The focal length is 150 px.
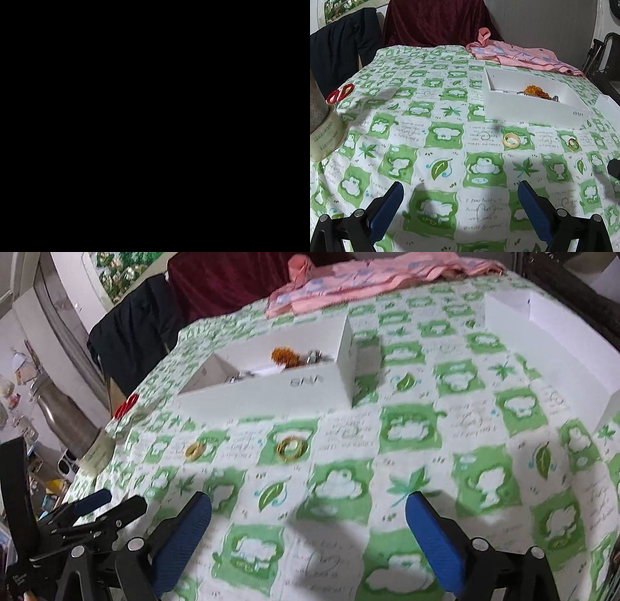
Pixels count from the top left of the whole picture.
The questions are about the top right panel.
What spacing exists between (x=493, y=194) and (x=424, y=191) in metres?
0.066

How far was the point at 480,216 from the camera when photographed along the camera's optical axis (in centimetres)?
10.7

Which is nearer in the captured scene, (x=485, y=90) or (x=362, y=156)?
(x=362, y=156)

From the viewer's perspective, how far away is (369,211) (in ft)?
0.196

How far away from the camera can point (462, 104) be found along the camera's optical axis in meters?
0.231

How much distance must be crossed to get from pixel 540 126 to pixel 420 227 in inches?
8.29

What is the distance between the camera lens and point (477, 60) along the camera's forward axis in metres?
0.402

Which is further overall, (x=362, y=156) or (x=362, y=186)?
(x=362, y=156)

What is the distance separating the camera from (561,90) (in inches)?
10.12

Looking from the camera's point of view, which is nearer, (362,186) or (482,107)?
(362,186)

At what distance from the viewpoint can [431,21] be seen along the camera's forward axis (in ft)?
1.612

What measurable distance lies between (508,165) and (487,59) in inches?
14.48

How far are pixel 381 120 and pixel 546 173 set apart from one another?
0.227m

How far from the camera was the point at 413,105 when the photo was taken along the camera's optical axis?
0.730ft

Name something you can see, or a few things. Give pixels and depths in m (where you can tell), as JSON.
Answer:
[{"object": "pink garment", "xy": [519, 56]}, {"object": "gold ring", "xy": [573, 144]}, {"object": "tape roll", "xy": [323, 137]}, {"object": "green-and-white tablecloth", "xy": [437, 135], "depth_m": 0.176}, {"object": "pale ring", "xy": [511, 140]}, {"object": "jewelry box", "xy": [534, 104], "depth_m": 0.186}]

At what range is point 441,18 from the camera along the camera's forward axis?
0.484m

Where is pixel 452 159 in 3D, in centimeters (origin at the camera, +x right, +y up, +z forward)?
(-1.4, -3.6, 15.1)

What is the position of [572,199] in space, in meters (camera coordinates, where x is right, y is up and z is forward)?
(0.123, -0.078, 0.115)
